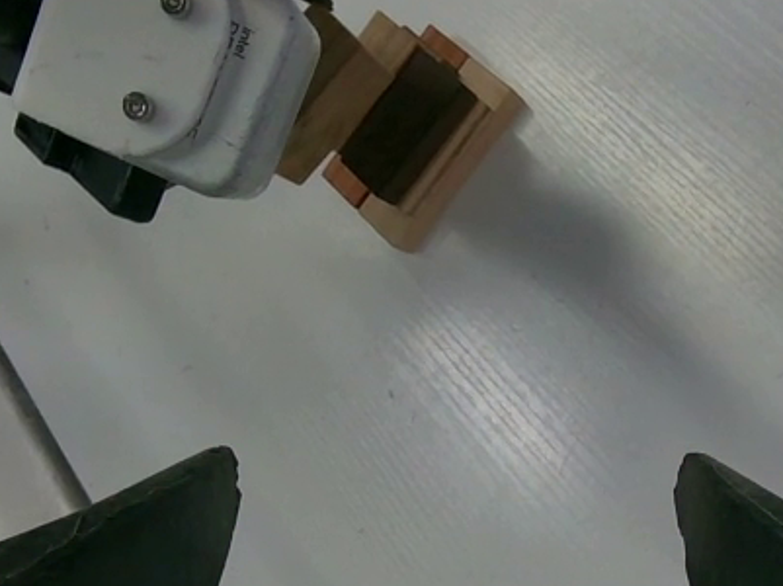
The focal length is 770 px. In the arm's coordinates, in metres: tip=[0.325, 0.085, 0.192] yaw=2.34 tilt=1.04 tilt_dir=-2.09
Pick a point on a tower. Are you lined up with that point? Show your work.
Tower: at (411, 125)
Where the gripper would land if it went straight down: (667, 456)
Gap right in the image: about -0.094 m
Gap up in the image: about 0.139 m
Image right, in the arm's axes = (cos(yaw), sin(yaw)) = (cos(2.34), sin(2.34)) = (-0.696, 0.718)
Image up, in the arm's axes = (-sin(yaw), cos(yaw)) = (-0.718, -0.696)
Move = gap right * image right + gap up * image up = -0.094 * (-0.696, 0.718) + 0.139 * (-0.718, -0.696) = (-0.034, -0.164) m
Goal = tip + move = (0.325, 0.085) + (-0.034, -0.164) = (0.291, -0.079) m
Distance to move = sqrt((-0.034)^2 + (-0.164)^2) = 0.167 m
Lined up (within 0.02 m)? 0.167 >= 0.02, so no
